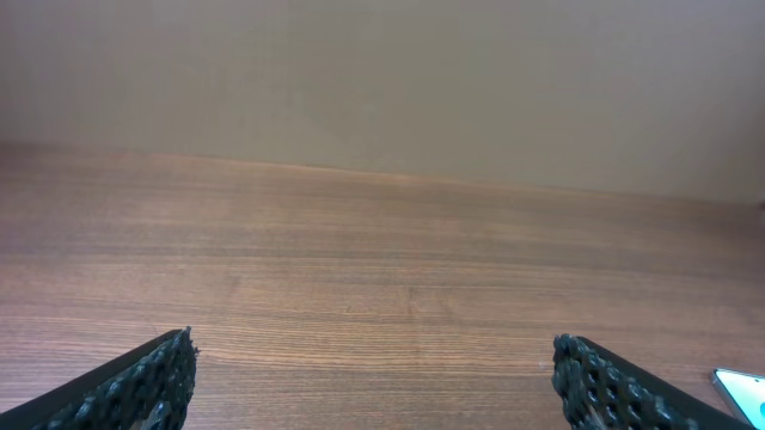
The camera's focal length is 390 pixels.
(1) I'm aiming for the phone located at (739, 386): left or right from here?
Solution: right
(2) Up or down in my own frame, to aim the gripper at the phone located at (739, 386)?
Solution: down
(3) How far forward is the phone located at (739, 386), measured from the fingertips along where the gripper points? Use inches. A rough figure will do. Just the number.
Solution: 6
